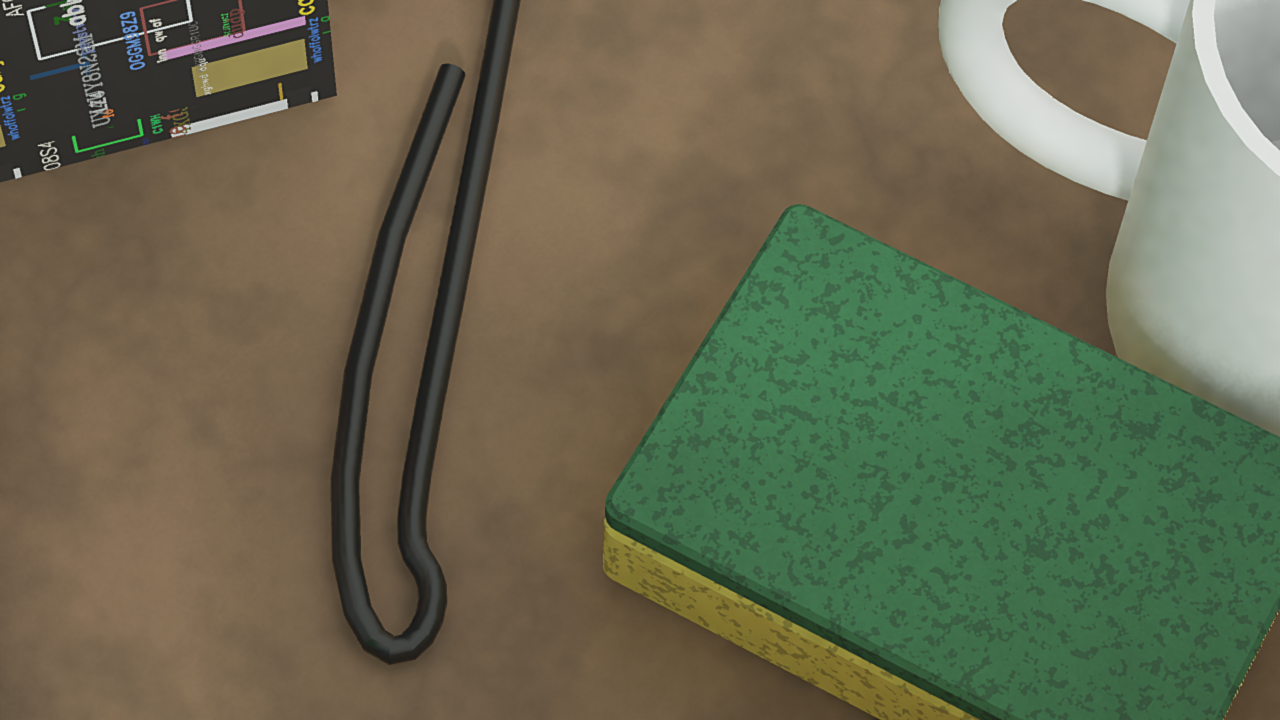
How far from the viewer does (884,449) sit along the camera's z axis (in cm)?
51.5

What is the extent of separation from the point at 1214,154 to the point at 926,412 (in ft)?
0.206

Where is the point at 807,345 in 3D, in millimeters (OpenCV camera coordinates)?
(25, -2, 523)

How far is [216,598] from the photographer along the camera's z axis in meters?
0.528

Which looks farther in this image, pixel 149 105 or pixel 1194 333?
pixel 149 105

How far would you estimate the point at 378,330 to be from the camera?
0.546m

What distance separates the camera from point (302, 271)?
55.5cm

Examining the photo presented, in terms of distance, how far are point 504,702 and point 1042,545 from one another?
8.5cm

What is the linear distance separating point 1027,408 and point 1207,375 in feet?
0.096

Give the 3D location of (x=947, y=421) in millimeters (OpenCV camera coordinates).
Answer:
(46, 9, 517)

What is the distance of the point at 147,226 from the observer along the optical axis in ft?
1.831

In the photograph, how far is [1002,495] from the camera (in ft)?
1.680

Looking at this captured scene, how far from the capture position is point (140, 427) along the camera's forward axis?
541mm

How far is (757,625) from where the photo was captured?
515mm

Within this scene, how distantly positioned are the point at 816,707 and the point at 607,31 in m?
0.126

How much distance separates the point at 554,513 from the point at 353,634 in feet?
0.121

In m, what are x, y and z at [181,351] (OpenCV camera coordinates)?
(-0.073, -0.001, 0.548)

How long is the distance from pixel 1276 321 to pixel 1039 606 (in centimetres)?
5.4

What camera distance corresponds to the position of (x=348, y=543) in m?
0.528
